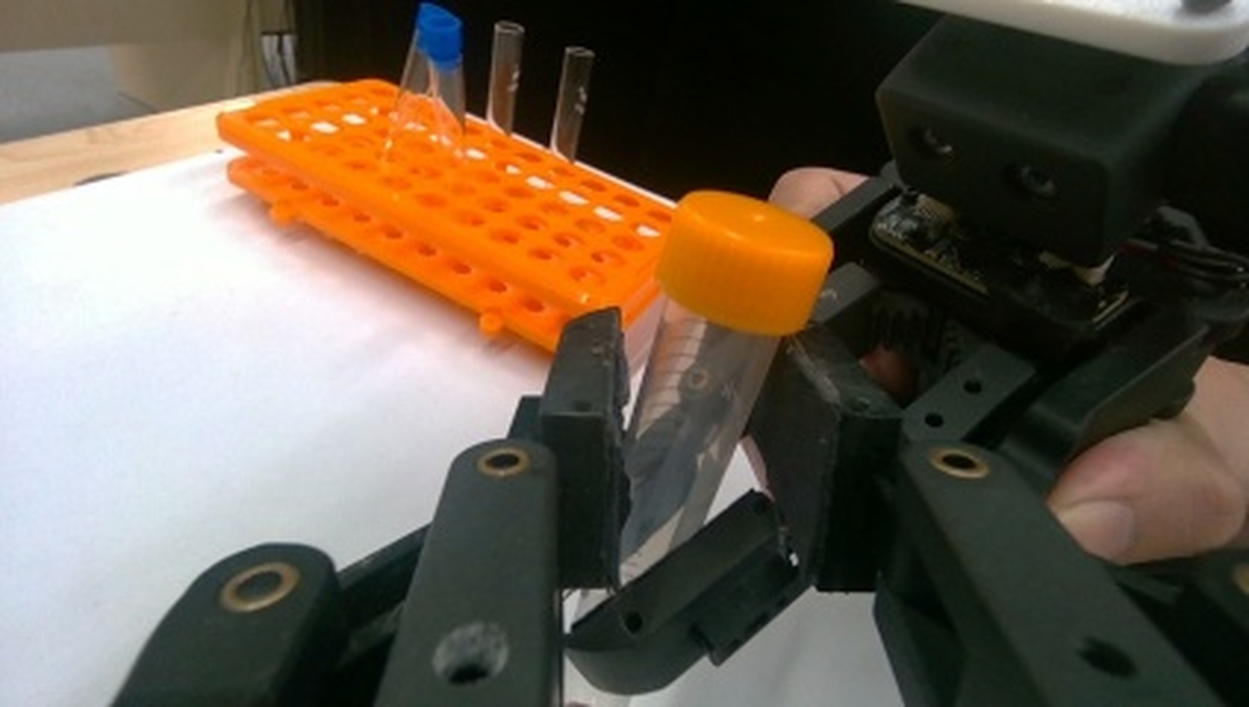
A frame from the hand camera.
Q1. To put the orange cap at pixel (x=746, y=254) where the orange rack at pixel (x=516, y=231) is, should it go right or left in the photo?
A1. left

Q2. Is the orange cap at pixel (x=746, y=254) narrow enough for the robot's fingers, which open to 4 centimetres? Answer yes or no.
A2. yes

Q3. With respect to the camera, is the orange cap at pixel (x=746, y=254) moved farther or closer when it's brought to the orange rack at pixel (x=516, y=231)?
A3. farther

